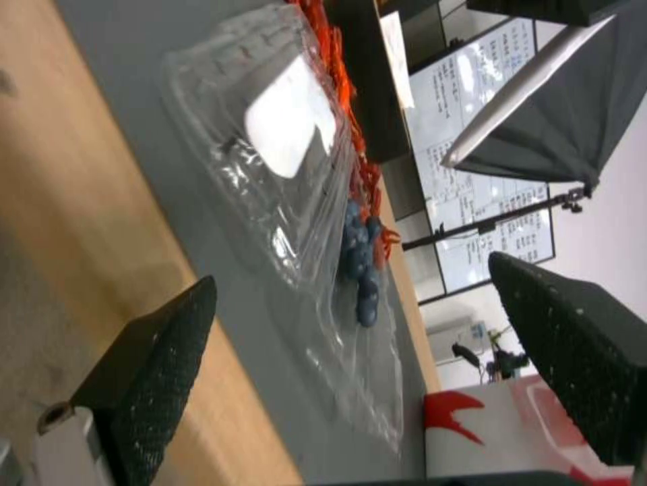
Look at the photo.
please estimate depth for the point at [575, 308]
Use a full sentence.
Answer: In this image, the depth of the point at [575, 308] is roughly 8.1 centimeters.
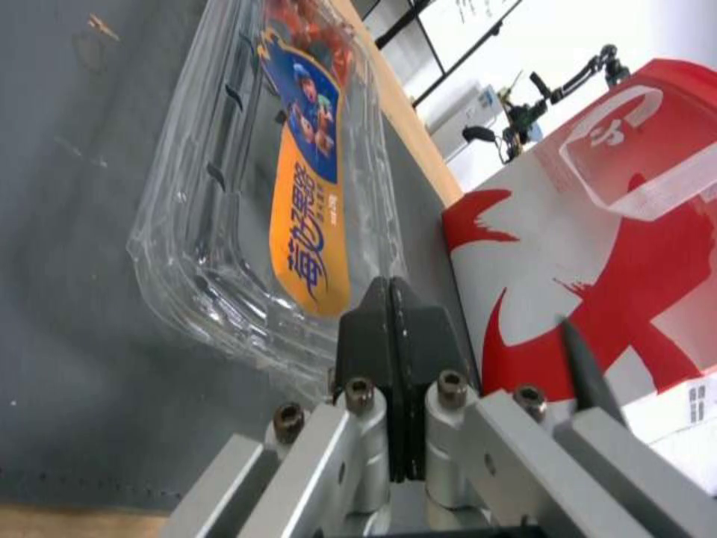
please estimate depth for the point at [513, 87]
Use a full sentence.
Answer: In this image, the depth of the point at [513, 87] is roughly 286.5 centimeters.
